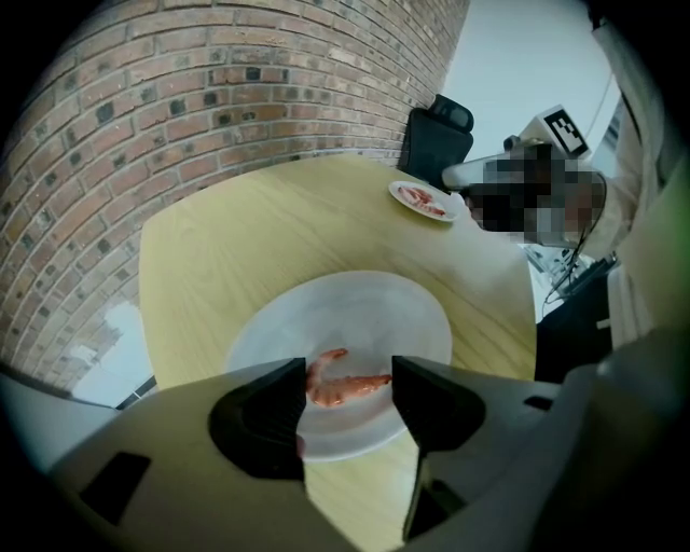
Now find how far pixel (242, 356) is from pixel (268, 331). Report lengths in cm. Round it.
They're about 3 cm apart.
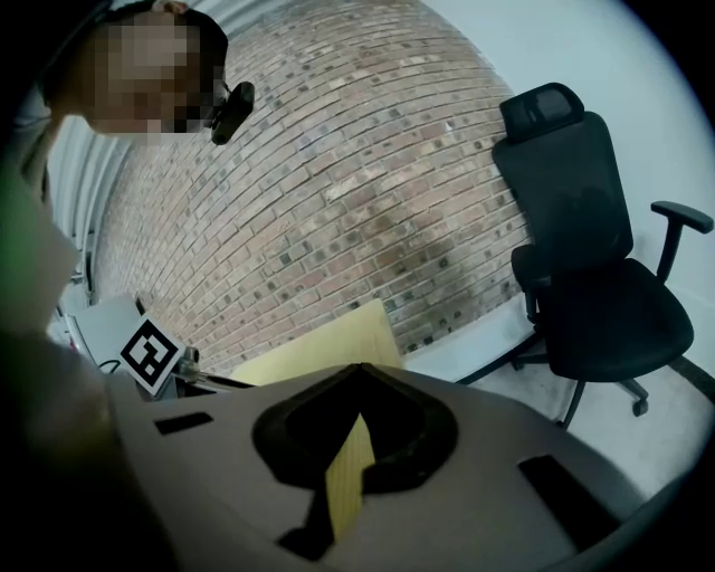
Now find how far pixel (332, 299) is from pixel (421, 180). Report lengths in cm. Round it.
They're about 56 cm apart.
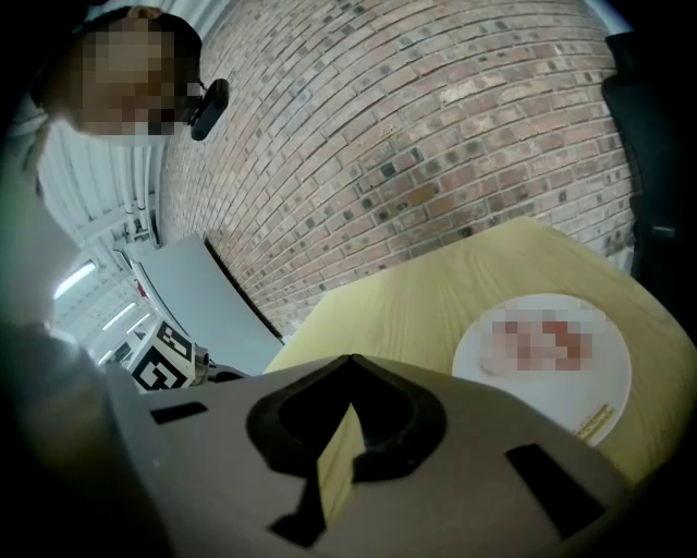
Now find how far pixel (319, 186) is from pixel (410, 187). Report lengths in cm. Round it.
They're about 33 cm apart.
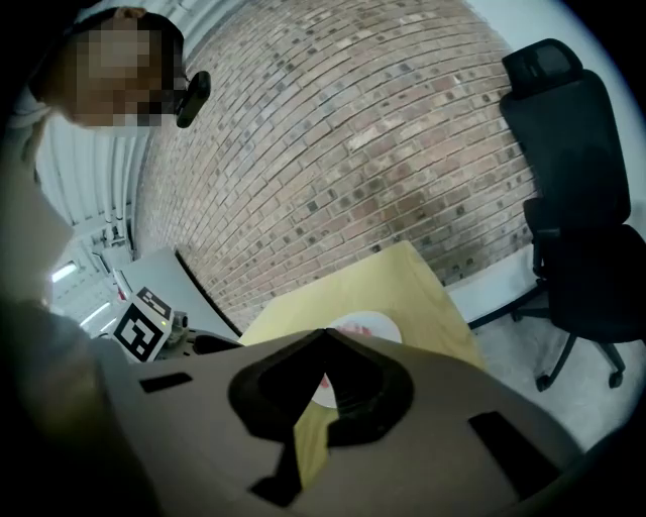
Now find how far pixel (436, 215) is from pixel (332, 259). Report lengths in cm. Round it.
They're about 49 cm apart.
